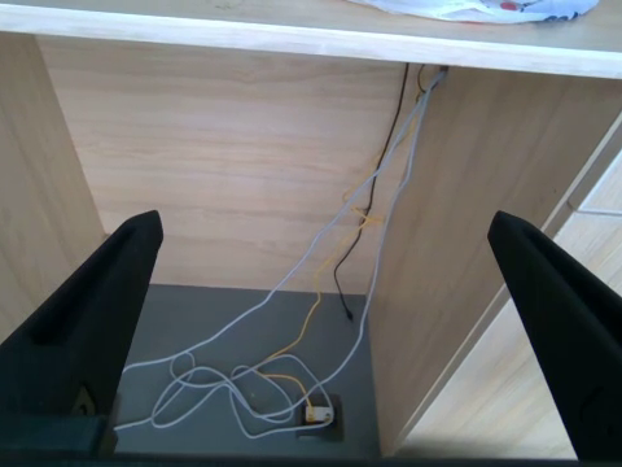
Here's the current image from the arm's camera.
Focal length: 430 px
[request] What's the depth to the spot at pixel x=564, y=64, in mm?
[reply] 329
[request] Depth reading at the spot at pixel x=570, y=113, in mm?
[reply] 453
[request] delta depth the spot at pixel x=386, y=209 vs the spot at pixel x=220, y=64, in mm?
[reply] 235
